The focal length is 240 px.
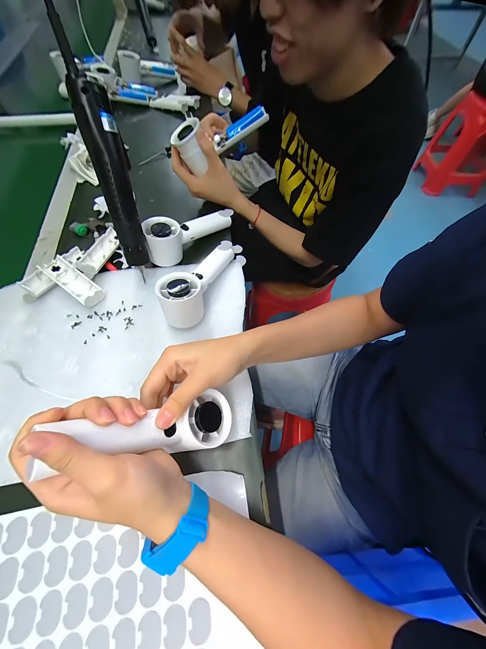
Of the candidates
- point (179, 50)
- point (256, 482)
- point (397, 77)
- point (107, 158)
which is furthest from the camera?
point (179, 50)

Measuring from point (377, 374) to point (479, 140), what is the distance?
2.425 meters

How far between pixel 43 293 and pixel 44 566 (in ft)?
1.091

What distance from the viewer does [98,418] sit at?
0.177m

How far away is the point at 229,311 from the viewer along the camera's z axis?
36.4 centimetres

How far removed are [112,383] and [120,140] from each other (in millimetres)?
299

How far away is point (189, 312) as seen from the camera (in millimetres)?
345

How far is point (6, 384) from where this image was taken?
1.035 ft

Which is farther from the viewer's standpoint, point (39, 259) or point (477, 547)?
point (39, 259)

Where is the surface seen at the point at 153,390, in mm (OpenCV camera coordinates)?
(-85, 64, 232)

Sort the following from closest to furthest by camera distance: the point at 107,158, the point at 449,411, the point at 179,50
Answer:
the point at 449,411 < the point at 107,158 < the point at 179,50

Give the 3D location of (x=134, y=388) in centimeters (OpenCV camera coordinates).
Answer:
(-14.0, 8.5, 31.5)

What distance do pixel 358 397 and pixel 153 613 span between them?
1.097 ft

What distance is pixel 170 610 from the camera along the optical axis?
0.711 feet

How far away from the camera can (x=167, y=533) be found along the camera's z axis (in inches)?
6.80

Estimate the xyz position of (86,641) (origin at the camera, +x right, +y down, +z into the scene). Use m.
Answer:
(-0.138, 0.281, 0.210)

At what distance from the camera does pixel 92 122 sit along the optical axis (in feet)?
0.917

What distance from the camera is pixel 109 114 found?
0.919 ft

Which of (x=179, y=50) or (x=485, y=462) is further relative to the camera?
(x=179, y=50)

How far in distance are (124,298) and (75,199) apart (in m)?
0.276

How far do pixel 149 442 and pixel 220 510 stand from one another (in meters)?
0.089

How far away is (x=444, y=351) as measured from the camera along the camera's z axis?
205 mm

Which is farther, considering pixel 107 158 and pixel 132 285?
pixel 132 285
